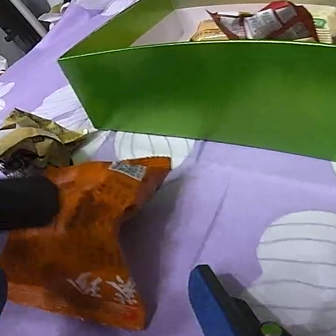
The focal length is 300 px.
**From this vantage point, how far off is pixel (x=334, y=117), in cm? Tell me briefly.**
The distance between the lens and pixel (x=334, y=117) is 14.2cm.

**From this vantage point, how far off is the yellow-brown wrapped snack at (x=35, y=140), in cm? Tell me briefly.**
The distance between the lens and the yellow-brown wrapped snack at (x=35, y=140) is 19.2cm.

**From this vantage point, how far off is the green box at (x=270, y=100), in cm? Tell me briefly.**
The distance between the lens and the green box at (x=270, y=100) is 15.6cm.

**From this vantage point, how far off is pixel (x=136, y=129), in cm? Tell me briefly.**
The distance between the lens and pixel (x=136, y=129) is 22.9cm.

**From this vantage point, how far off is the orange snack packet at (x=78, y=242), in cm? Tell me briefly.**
The distance between the lens and the orange snack packet at (x=78, y=242) is 11.9cm.

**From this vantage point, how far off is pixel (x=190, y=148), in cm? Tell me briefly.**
The distance between the lens and pixel (x=190, y=148) is 20.2cm.

